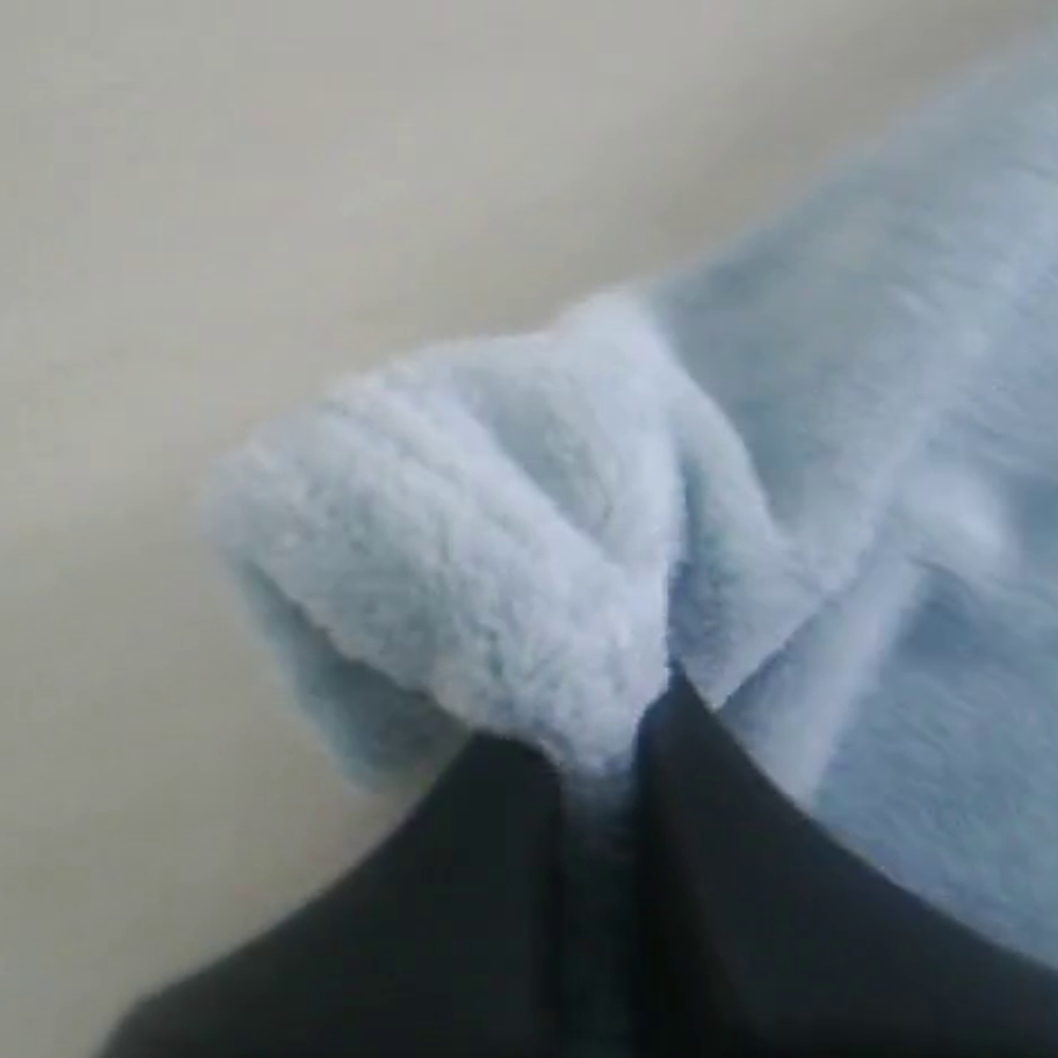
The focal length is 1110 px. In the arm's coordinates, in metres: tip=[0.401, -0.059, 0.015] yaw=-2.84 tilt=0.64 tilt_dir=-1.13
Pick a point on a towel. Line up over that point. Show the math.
Towel: pixel (486, 567)
Going straight down, the gripper lands at: (626, 789)
Error right in the picture ≈ -0.011 m
Error up in the picture ≈ 0.021 m
Picture right, in the arm's axes = (cos(yaw), sin(yaw)) = (cos(-2.84), sin(-2.84)) = (-0.955, -0.297)
Picture up, in the arm's axes = (-sin(yaw), cos(yaw)) = (0.297, -0.955)
Move = error right × picture right + error up × picture up = -0.011 × (-0.955, -0.297) + 0.021 × (0.297, -0.955) = (0.017, -0.017) m
Target = tip + move = (0.401, -0.059) + (0.017, -0.017) = (0.418, -0.076) m
Length of the move = √(0.017² + (-0.017)²) = 0.024 m
Lined up already (within 0.02 m)? 0.024 ≥ 0.02, so no
